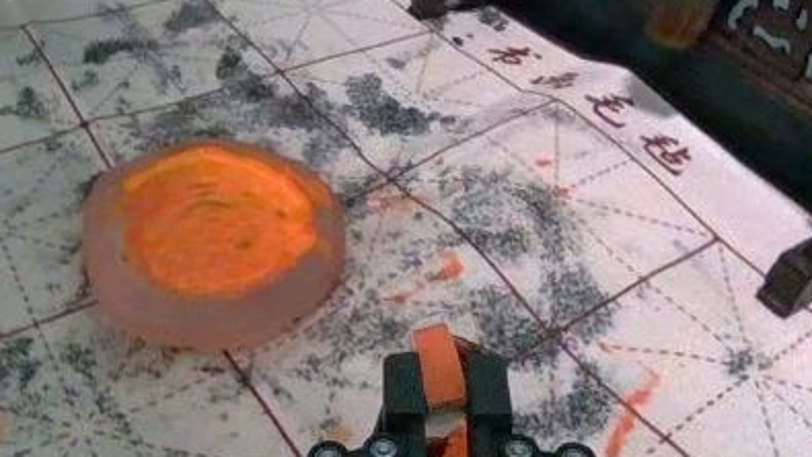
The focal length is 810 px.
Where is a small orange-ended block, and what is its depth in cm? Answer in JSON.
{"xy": [440, 363], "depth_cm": 15.7}
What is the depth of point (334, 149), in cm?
36.3
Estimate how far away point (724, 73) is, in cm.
43.6
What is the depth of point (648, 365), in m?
0.277
